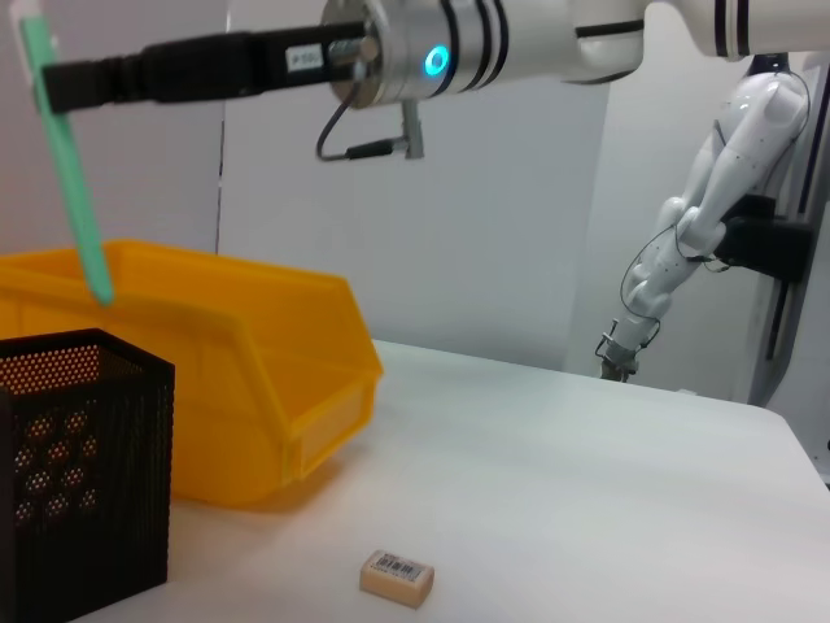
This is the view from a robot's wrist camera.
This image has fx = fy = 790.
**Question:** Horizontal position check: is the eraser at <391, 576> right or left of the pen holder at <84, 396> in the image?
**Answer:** right

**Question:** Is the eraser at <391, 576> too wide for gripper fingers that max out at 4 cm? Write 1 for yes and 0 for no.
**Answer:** 0

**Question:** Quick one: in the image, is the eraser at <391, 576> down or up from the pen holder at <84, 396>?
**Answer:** down

